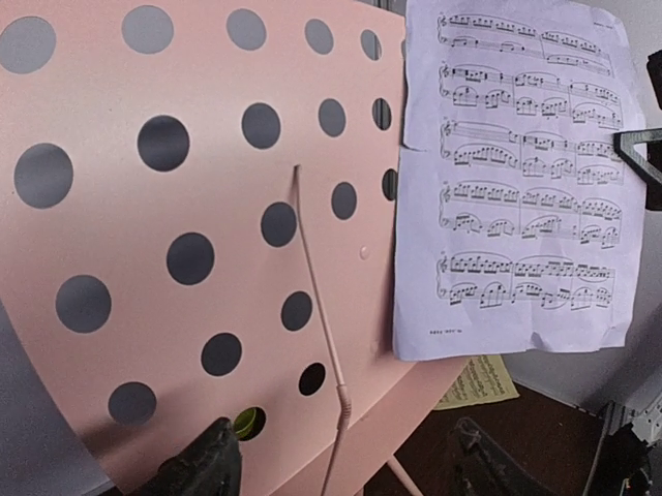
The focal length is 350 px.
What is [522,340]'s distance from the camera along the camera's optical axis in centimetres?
22.4

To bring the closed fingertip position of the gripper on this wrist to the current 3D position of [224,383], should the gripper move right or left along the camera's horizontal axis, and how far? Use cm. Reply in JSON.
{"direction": "left", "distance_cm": 5.0}

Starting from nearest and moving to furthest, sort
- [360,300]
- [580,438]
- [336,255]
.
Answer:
[336,255]
[360,300]
[580,438]

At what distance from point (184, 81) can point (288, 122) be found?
5.0 cm

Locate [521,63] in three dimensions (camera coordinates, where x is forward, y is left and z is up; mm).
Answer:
(203, -133, 143)

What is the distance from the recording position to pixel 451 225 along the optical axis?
0.217 meters

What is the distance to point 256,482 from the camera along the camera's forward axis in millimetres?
156

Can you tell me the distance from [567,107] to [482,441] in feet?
0.787

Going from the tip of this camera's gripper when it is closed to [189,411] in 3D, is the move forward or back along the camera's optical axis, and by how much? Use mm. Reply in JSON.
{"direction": "forward", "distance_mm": 32}

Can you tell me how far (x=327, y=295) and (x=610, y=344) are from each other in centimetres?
23.6

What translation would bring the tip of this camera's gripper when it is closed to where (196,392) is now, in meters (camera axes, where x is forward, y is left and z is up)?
(0.034, 0.060, -0.002)

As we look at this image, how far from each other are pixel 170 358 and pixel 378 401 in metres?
0.159

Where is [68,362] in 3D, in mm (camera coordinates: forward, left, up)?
(87, 89, -34)

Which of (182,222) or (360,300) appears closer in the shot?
(182,222)

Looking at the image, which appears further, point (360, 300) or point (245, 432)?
point (360, 300)

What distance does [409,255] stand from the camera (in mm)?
218

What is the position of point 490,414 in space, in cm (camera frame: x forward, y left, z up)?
(67.8, -33.8, -35.0)

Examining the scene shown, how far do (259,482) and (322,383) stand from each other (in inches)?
2.63

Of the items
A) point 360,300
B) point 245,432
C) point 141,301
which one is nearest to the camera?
point 141,301

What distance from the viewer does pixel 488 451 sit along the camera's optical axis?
0.070 metres

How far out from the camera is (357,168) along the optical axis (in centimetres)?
18.2

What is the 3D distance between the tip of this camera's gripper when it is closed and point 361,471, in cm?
11.5

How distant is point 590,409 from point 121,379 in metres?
0.945

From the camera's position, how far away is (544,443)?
0.582 meters

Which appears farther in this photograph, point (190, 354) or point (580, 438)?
point (580, 438)

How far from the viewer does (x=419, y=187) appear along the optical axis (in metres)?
0.215

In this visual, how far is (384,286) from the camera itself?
0.709 feet
